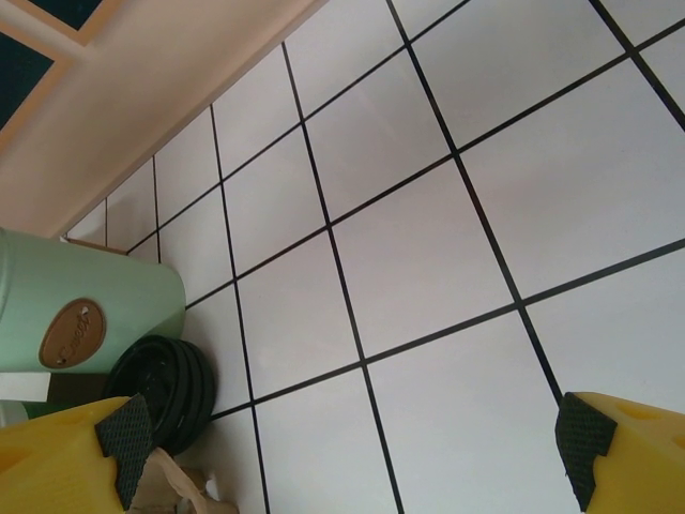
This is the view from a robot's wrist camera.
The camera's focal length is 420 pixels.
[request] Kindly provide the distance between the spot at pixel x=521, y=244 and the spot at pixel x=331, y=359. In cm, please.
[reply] Between the spot at pixel x=521, y=244 and the spot at pixel x=331, y=359, the distance is 14 cm.
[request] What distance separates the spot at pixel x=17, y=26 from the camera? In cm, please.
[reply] The z-distance from the camera to the spot at pixel x=17, y=26 is 36 cm.
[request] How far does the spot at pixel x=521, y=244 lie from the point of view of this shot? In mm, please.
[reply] The camera sees the spot at pixel x=521, y=244 at a depth of 226 mm.
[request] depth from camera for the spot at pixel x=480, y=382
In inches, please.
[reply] In this image, the depth of the spot at pixel x=480, y=382 is roughly 9 in.
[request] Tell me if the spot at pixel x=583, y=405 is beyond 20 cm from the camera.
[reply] nope
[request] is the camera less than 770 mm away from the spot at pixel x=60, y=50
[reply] yep
